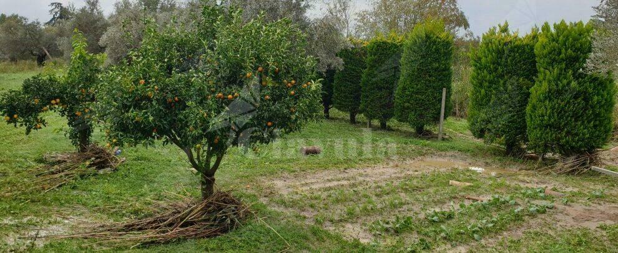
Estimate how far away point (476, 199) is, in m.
6.469
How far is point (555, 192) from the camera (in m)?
6.770
